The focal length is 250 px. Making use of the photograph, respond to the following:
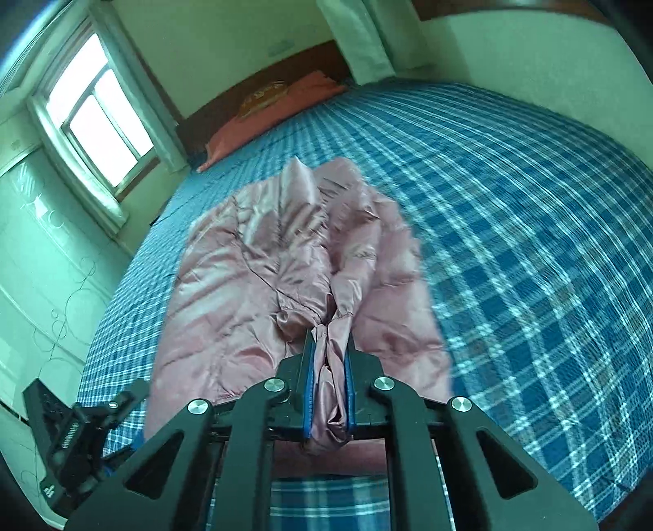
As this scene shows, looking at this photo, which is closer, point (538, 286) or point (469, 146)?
point (538, 286)

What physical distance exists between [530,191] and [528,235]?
8.1 centimetres

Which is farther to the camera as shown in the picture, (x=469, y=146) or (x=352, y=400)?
(x=469, y=146)

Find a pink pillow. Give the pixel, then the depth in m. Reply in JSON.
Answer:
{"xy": [278, 110], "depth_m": 1.079}

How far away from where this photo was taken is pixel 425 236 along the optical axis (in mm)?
251

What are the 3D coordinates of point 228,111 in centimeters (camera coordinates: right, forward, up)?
(-65.7, 130.7, 108.5)

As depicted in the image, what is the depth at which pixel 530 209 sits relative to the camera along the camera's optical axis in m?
0.205

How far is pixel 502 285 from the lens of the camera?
0.178m

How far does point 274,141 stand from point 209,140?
2.957ft

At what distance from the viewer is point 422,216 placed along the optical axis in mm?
272

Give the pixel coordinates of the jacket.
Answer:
(229, 294)

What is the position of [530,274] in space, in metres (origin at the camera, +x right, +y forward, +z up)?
(0.179, 0.169, 0.001)

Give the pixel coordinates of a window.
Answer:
[98,110]

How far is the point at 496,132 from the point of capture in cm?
32.3

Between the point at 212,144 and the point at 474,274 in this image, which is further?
the point at 212,144

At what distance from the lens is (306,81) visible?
1118 mm

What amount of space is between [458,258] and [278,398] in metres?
0.208

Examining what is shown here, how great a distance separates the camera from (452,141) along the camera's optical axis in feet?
1.161

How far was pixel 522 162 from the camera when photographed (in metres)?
0.252

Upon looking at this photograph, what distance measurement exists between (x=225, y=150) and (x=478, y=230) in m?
1.337
